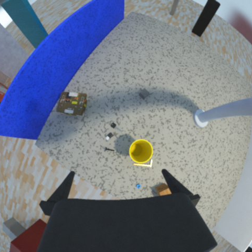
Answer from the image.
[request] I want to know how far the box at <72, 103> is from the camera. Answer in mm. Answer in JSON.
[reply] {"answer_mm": 487}
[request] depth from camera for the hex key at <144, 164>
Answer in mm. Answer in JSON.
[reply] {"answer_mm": 498}
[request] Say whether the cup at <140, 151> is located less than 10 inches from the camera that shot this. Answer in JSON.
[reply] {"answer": false}
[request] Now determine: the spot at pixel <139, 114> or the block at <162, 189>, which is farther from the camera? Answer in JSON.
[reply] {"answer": "spot at pixel <139, 114>"}
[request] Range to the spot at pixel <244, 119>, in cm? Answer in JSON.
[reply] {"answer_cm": 59}
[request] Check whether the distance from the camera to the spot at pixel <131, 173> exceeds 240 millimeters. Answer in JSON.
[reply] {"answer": true}
